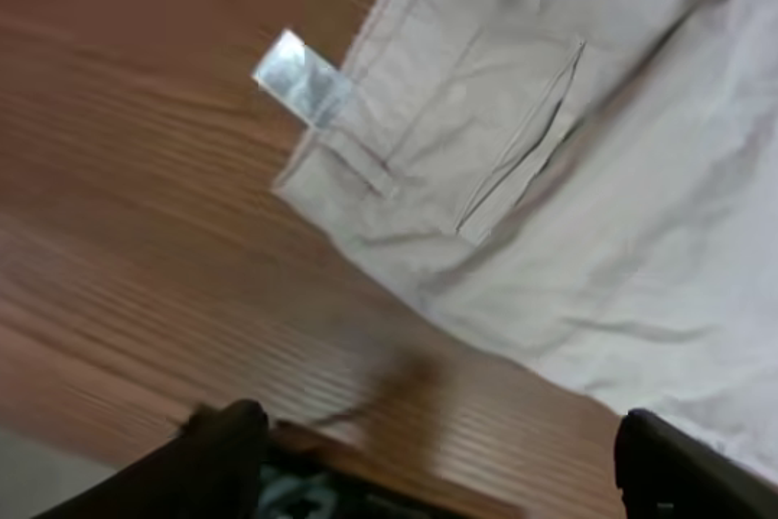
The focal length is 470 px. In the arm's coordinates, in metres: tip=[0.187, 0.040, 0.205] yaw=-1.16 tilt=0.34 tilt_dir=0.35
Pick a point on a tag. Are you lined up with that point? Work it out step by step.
Tag: at (302, 78)
Going straight down, the gripper lands at: (436, 271)
Error right in the picture ≈ -0.085 m
Error up in the picture ≈ 0.122 m
Picture right, in the arm's axes = (cos(yaw), sin(yaw)) = (cos(-1.16), sin(-1.16)) = (0.399, -0.917)
Picture up, in the arm's axes = (-sin(yaw), cos(yaw)) = (0.917, 0.399)
Move = error right × picture right + error up × picture up = -0.085 × (0.399, -0.917) + 0.122 × (0.917, 0.399) = (0.078, 0.127) m
Goal = tip + move = (0.187, 0.040) + (0.078, 0.127) = (0.265, 0.167) m
Distance to move = √(0.078² + 0.127²) = 0.149 m
Lined up (within 0.02 m)? 0.149 ≥ 0.02, so no
